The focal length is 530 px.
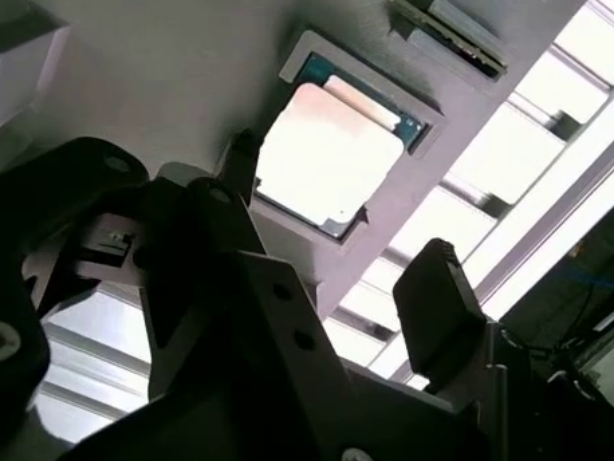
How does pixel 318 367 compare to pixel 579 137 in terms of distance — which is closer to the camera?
pixel 318 367

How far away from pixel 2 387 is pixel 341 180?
143mm

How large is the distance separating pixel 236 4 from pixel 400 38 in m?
0.06

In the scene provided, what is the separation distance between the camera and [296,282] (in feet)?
0.31

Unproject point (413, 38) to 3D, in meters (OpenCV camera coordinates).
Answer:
(0.031, -0.056, 0.157)

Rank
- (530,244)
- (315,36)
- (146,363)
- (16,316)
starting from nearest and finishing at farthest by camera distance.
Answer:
(16,316), (315,36), (530,244), (146,363)

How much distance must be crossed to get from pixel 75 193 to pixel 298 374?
0.174 feet

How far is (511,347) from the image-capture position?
115mm

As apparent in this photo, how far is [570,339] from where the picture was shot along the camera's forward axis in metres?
1.20

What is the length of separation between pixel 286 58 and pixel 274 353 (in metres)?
0.12

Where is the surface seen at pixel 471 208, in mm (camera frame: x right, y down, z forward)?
(67, -9, 219)

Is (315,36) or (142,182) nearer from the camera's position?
(142,182)

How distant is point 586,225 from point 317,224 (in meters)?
0.12

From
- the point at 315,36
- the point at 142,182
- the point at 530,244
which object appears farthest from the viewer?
the point at 530,244

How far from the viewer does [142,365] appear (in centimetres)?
26.2

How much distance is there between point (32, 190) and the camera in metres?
0.09

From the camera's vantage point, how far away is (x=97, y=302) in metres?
0.24

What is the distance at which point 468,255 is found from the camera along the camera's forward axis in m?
0.23

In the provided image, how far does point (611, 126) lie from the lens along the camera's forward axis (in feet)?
0.67

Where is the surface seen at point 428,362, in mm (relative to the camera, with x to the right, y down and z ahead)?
(29, 32, 127)

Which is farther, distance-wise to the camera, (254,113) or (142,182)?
(254,113)

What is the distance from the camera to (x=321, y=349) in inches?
3.18

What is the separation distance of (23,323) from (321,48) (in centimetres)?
13.1
